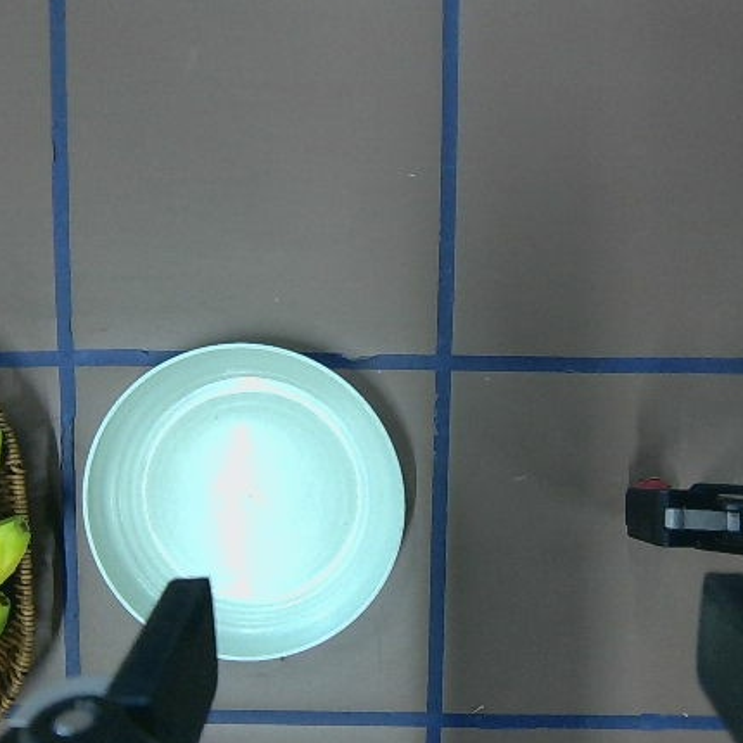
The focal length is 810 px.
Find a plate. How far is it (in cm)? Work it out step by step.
Location: (242, 469)
Endpoints: (99, 432), (393, 566)
Apparent size = √((393 − 99)² + (566 − 432)²) = 323 px
True size ≈ 19.9 cm
Distance from the camera = focal length × true size ÷ apparent size = 810 × 19.9 ÷ 323 = 49.9 cm
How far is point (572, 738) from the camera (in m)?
0.536
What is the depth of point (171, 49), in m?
0.493
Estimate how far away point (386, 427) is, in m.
0.515
